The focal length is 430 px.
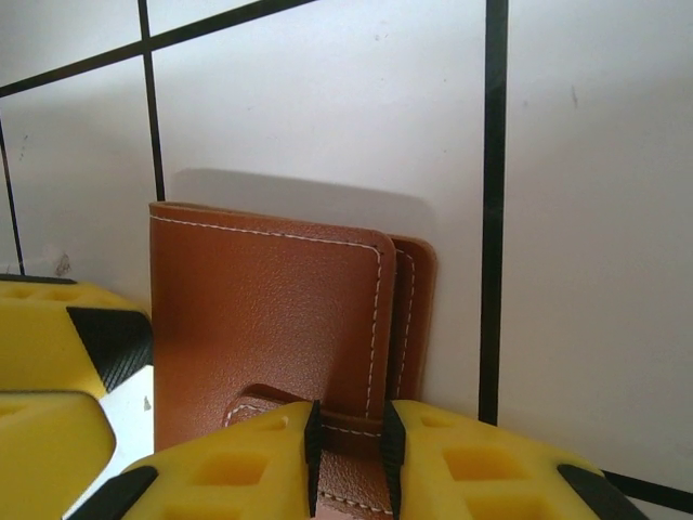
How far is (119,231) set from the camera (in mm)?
146

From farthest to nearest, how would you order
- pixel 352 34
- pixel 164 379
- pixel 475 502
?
pixel 164 379 > pixel 352 34 > pixel 475 502

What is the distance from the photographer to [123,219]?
0.143m

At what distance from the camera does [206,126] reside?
0.118m

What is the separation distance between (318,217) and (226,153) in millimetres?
34

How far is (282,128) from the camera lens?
0.344ft

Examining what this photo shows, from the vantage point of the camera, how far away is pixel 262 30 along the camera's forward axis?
0.339ft

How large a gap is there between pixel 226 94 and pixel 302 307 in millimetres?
61

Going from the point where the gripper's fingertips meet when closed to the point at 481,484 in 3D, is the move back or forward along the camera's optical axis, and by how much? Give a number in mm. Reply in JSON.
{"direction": "back", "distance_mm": 34}

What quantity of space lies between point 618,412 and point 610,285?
24mm

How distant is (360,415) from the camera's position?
93 mm

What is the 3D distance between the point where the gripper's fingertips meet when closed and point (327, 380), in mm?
11

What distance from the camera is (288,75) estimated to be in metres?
0.102

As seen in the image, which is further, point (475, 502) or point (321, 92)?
point (321, 92)

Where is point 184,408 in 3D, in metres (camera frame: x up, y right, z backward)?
(-0.041, -0.046, -0.121)

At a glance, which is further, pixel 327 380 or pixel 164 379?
pixel 164 379

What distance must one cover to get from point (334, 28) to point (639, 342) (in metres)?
0.087

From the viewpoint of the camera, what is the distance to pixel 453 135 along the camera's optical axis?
8.4 cm

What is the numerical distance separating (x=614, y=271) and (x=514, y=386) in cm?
2.9

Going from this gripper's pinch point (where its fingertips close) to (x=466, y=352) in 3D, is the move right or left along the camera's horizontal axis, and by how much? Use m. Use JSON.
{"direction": "right", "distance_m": 0.023}

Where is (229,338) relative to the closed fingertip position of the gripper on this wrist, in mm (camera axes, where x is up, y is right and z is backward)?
(16, -32, -15)

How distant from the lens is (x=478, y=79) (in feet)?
0.264

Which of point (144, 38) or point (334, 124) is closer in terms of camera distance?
point (334, 124)

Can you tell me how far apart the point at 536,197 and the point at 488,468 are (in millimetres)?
48

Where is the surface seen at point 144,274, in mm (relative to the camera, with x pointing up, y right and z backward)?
(-3, -67, -142)

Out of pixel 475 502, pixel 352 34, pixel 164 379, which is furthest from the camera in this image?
pixel 164 379

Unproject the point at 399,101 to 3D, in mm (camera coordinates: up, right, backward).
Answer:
(34, 11, -89)
